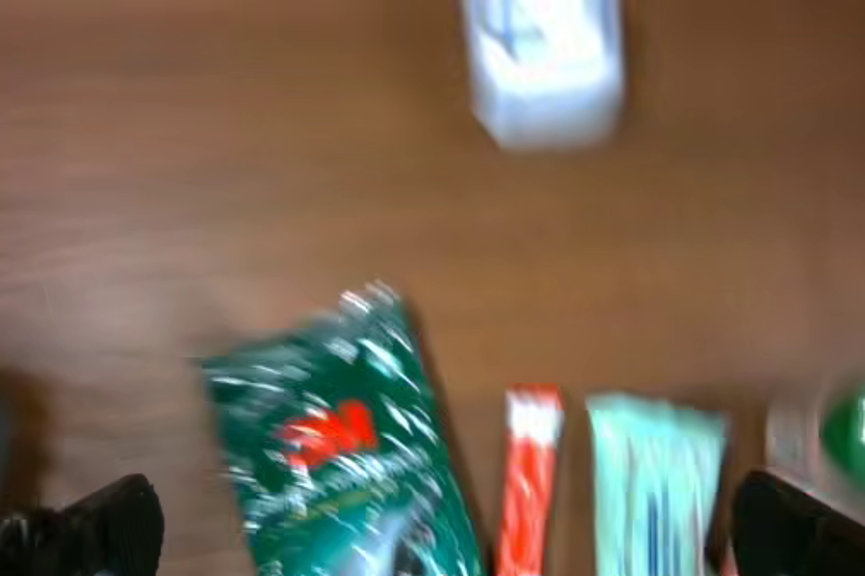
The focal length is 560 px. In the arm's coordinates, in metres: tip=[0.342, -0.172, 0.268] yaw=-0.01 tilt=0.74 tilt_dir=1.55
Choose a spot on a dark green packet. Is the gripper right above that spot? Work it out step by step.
Dark green packet: at (358, 528)
Going straight down, the gripper lands at: (447, 480)
Offset right in the image ≈ -0.056 m
Offset up in the image ≈ -0.030 m
Image right, in the arm's axes = (cos(yaw), sin(yaw)) = (cos(-0.01), sin(-0.01)) = (1.000, -0.010)
Image up, in the arm's axes = (-sin(yaw), cos(yaw)) = (0.010, 1.000)
Move = offset right × image right + offset up × image up = -0.056 × (1.000, -0.010) + (-0.030) × (0.010, 1.000) = (-0.056, -0.029) m
Goal = tip + move = (0.342, -0.172) + (-0.056, -0.029) = (0.286, -0.201) m
Length of the move = √((-0.056)² + (-0.029)²) = 0.063 m
Lined up (within 0.02 m)? 0.063 ≥ 0.02, so no
